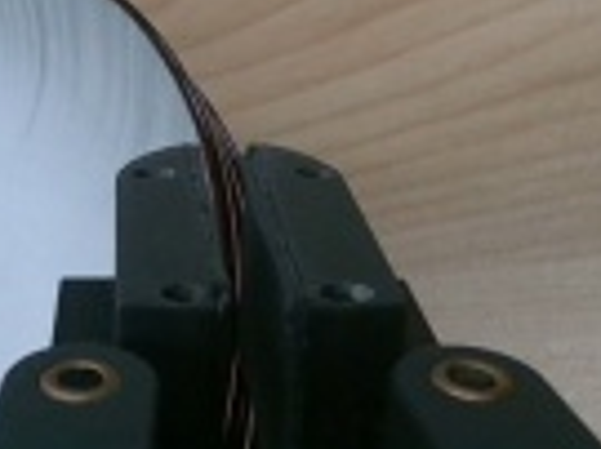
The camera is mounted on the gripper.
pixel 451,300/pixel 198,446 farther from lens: pixel 451,300
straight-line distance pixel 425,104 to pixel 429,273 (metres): 0.033
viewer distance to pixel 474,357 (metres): 0.077
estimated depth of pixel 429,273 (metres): 0.163
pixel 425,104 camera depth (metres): 0.179
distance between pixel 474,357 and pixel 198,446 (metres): 0.023
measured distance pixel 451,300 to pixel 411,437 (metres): 0.091
